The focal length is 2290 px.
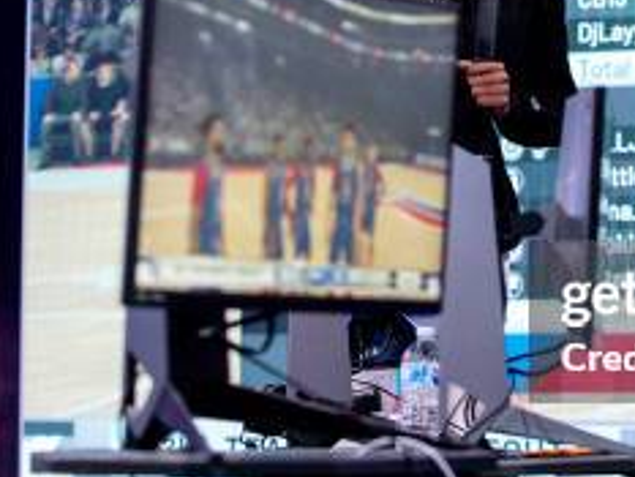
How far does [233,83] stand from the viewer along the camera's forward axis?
2.25 meters

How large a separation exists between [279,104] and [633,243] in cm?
325

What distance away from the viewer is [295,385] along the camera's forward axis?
8.89ft

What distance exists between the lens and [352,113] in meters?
2.39

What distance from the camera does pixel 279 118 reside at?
230 centimetres

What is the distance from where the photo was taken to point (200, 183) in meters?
2.23

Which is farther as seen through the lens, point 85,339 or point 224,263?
point 85,339

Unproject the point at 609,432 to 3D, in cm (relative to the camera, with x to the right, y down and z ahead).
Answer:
(68, 45, 534)

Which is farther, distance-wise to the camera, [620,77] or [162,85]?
[620,77]

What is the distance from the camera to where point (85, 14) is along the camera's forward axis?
19.5 feet

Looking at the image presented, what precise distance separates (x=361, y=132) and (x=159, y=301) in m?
0.32

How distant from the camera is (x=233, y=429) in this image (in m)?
5.61

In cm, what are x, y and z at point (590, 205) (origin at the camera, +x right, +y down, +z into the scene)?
(36, -4, 303)

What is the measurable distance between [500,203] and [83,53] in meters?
2.62

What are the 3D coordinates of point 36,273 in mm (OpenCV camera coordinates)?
(-731, 92, 5986)

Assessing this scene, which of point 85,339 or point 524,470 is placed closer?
point 524,470

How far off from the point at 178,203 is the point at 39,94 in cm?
380

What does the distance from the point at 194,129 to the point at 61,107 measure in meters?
3.76

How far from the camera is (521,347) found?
5365 mm

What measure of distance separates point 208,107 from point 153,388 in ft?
0.96

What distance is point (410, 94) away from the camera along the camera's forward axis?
2463 mm
